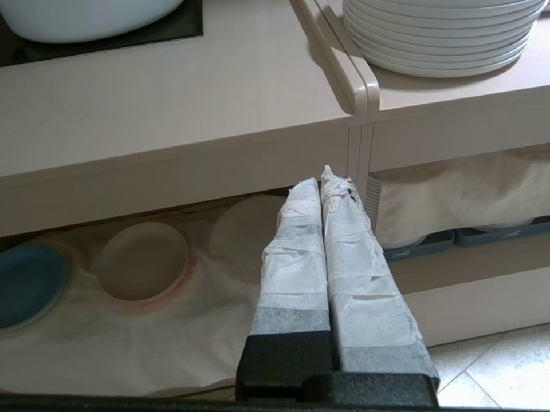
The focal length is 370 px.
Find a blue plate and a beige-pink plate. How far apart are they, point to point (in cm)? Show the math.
Blue plate: at (12, 288), depth ≈ 77.6 cm
Beige-pink plate: at (141, 262), depth ≈ 79.8 cm
Offset across the image ≈ 27.4 cm
Depth offset = 79.8 - 77.6 = 2.2 cm
Straight-line distance = √(offset across the image² + depth offset²) = √(27.4² + 2.2²) = 27.5 cm
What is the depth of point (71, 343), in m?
0.73
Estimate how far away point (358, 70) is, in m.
0.42
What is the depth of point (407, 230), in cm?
76.1
